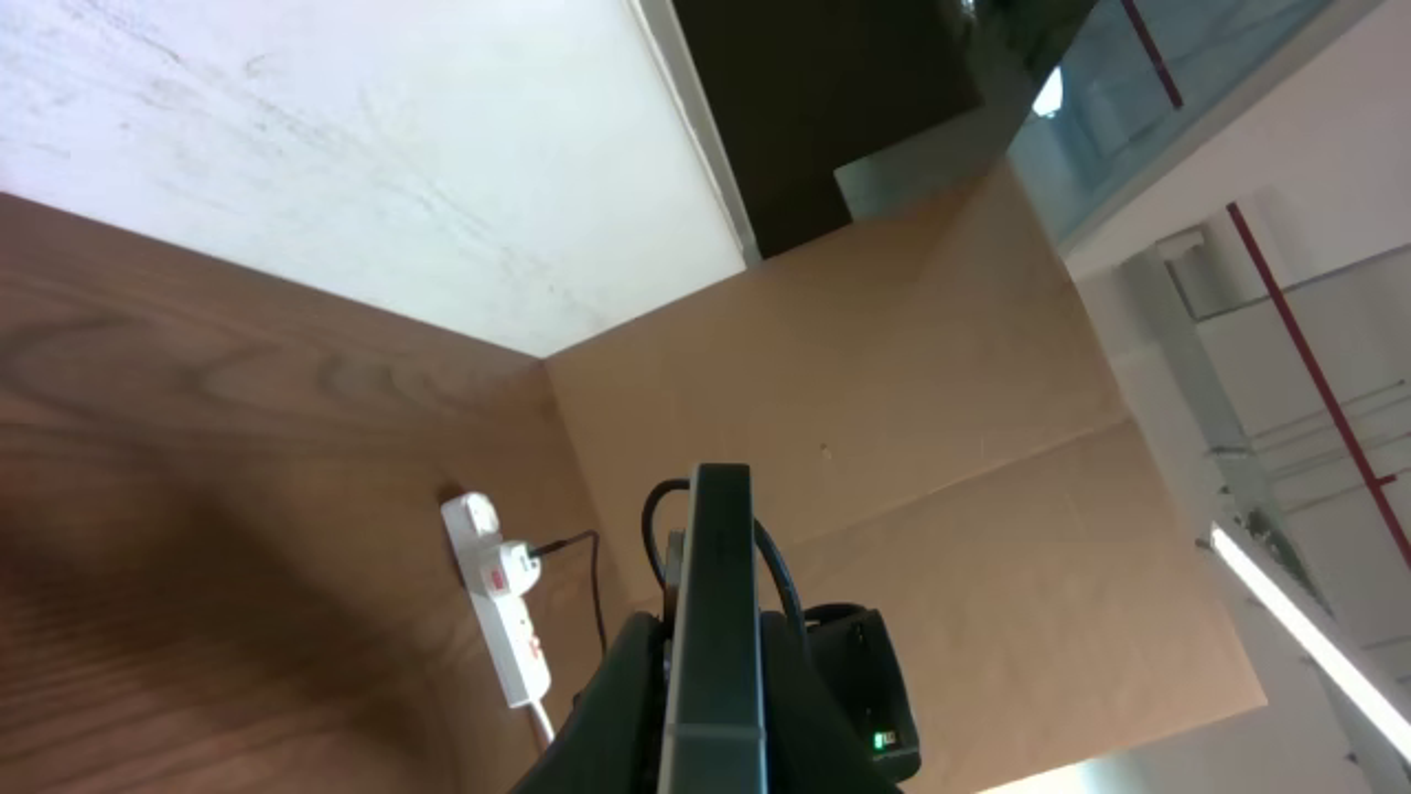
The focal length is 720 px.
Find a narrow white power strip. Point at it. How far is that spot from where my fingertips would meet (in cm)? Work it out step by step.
Where the fingertips would meet: pixel (703, 651), depth ≈ 9.5 cm
Narrow white power strip: pixel (497, 563), depth ≈ 66.0 cm
Forward = object depth − fingertip depth = 66.0 − 9.5 = 56.5 cm
Right of the fingertips ≈ -19.6 cm
Down from the fingertips ≈ 12.0 cm
Total distance = √(forward² + right² + down²) = √(56.5² + (-19.6)² + 12.0²) = 61.0 cm
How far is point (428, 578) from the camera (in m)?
0.63
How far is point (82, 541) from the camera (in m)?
0.36
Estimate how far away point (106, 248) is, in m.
0.44
